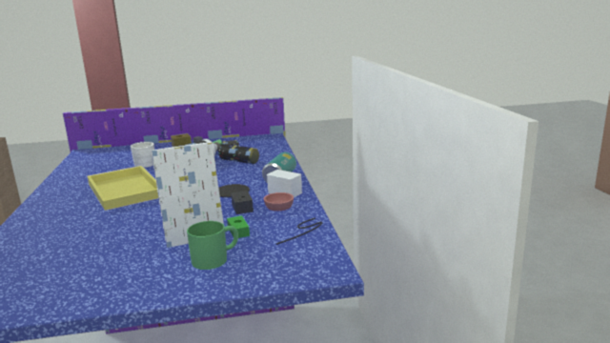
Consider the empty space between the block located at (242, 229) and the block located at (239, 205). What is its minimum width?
6.6 cm
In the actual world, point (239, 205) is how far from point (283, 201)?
12.3 cm
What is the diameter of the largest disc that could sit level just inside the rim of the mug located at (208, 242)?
7.1 cm
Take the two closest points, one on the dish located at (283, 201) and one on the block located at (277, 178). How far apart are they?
1.9 cm
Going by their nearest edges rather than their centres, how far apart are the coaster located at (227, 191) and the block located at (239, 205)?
5.0 cm
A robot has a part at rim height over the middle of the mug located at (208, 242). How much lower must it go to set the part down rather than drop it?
6.7 cm
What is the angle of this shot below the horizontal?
19 degrees
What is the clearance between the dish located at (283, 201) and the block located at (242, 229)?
9.5 cm
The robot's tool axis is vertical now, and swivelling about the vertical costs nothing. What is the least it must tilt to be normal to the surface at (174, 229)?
78 degrees
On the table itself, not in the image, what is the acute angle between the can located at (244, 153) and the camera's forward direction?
59 degrees
